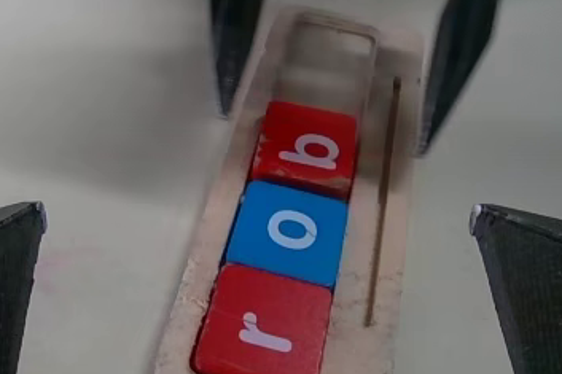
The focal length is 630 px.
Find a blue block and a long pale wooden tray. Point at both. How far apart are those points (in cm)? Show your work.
Blue block: at (288, 229), depth: about 18.1 cm
Long pale wooden tray: at (309, 62), depth: about 24.0 cm
Difference in the image plane: about 6.1 cm
Depth difference = 24.0 - 18.1 = 5.9 cm
Distance = sqrt(difference in the image plane^2 + depth difference^2) = sqrt(6.1^2 + 5.9^2) = 8.5 cm
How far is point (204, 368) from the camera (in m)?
0.156
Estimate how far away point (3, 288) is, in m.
0.085
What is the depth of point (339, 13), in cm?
26.8
